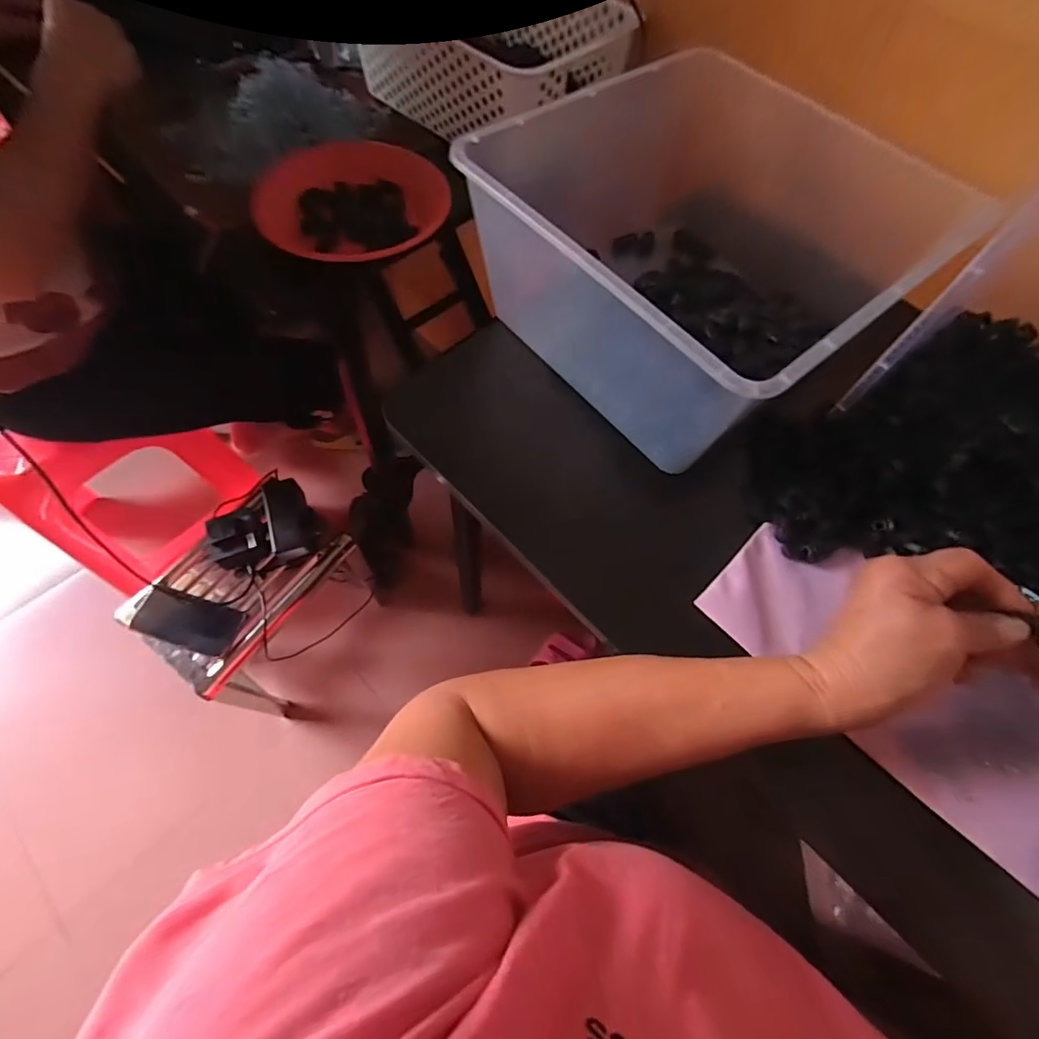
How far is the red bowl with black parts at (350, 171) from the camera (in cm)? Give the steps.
Opposite edges: (249, 204), (451, 204)
Physical size ≈ 21.7 cm
Apparent size = 451 - 249 = 202 px
Focal length ≈ 500 px
Distance = focal length × physical size / apparent size = 500 × 21.7 / 202 = 53.7 cm
